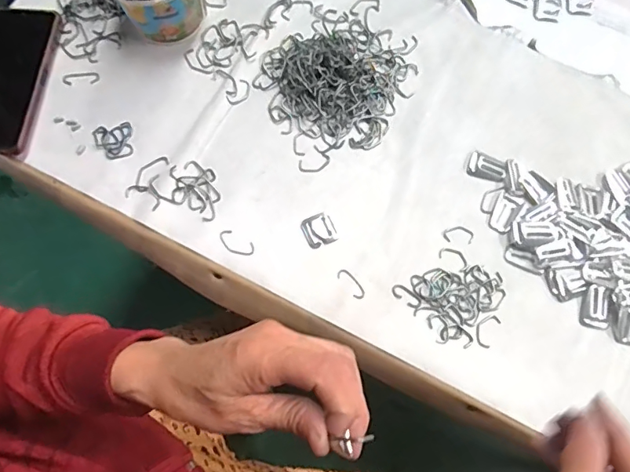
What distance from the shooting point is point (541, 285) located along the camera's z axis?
46.7 cm

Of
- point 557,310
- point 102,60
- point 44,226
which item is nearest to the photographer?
point 557,310

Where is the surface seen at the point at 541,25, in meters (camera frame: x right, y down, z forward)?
(0.264, -0.246, 0.544)

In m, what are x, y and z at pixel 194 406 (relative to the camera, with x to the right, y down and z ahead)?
(-0.066, 0.093, 0.261)

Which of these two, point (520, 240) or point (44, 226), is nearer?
point (520, 240)

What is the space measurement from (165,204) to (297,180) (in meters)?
0.135

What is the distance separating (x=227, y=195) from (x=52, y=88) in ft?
0.737

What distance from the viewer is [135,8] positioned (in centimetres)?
45.6

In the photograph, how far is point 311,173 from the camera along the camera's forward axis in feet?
1.614

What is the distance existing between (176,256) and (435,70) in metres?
0.345

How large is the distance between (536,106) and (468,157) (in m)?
0.101

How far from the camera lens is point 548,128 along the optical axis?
50.7 cm

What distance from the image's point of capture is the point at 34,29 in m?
0.527

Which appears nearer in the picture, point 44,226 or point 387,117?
point 387,117

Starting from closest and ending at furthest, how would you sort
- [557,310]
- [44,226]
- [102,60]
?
[557,310]
[102,60]
[44,226]

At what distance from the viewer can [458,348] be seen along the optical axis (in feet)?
1.479

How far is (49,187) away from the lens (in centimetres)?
48.3

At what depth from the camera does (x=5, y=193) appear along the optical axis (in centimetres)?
119.1

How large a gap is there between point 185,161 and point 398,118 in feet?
0.753

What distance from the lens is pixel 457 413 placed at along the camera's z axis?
1.500 ft

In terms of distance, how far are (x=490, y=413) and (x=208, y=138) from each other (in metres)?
0.386

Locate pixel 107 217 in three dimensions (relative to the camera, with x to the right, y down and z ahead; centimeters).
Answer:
(-20.8, -1.9, 47.5)

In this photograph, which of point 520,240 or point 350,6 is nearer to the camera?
point 520,240
